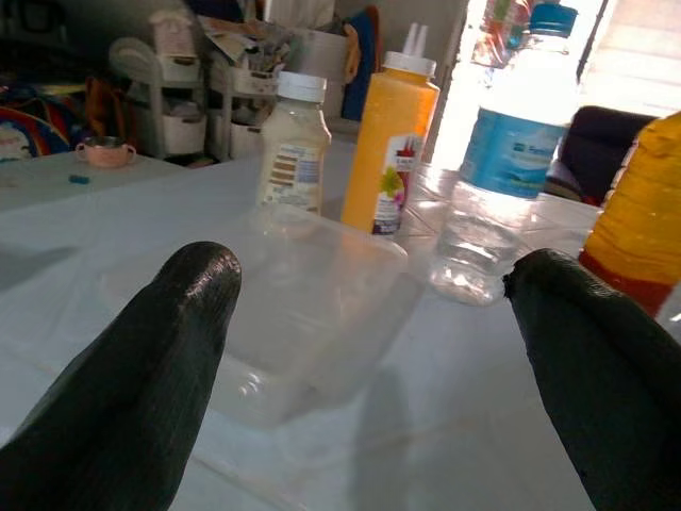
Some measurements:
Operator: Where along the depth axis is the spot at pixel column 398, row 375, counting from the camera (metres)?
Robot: 0.239
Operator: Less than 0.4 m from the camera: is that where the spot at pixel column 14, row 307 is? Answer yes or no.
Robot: yes
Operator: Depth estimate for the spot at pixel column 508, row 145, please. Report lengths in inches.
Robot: 11.2
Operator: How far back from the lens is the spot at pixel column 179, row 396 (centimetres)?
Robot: 6.8
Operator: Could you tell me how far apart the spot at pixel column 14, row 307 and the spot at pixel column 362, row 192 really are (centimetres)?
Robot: 23.4
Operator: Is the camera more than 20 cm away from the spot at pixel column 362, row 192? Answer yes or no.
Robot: yes
